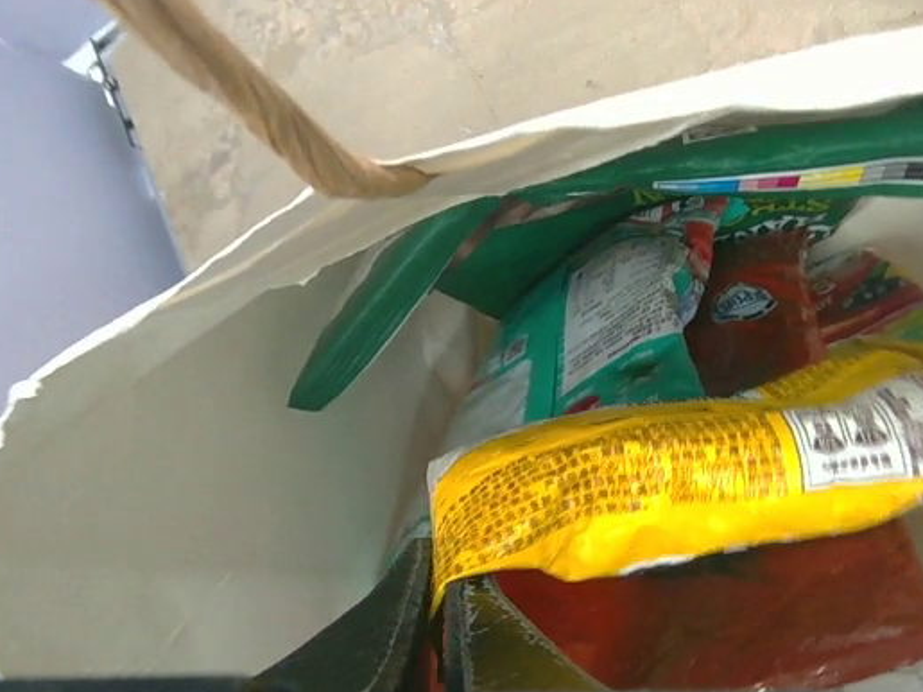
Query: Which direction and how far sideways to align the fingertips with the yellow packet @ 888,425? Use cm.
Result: 8.6 cm to the right, more or less.
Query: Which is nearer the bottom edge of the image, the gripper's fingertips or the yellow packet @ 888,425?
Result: The gripper's fingertips are closer to the bottom edge than the yellow packet @ 888,425.
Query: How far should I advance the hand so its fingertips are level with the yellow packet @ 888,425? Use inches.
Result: 0.3 in more.
